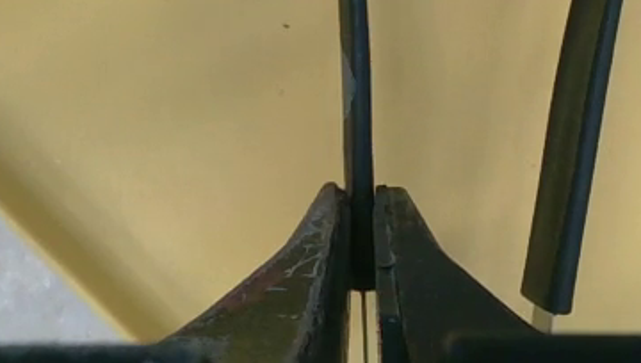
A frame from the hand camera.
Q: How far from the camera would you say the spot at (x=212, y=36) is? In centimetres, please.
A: 19.6 centimetres or so.
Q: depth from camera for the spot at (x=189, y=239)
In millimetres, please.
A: 200 millimetres from the camera.
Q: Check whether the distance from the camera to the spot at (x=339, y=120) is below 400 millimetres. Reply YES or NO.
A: YES
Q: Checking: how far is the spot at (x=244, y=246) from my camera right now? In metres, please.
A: 0.201 metres, roughly.
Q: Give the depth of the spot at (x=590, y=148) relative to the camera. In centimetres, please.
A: 14.3 centimetres, roughly.
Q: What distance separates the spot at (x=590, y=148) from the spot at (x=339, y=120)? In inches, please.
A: ~2.9 inches
